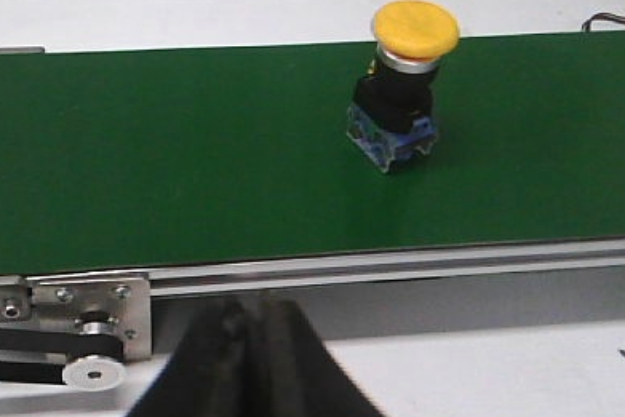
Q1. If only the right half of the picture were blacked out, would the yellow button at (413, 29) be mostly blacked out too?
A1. yes

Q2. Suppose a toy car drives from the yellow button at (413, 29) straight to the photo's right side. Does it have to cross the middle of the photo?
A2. no

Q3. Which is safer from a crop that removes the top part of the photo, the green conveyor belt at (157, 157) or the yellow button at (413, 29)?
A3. the green conveyor belt

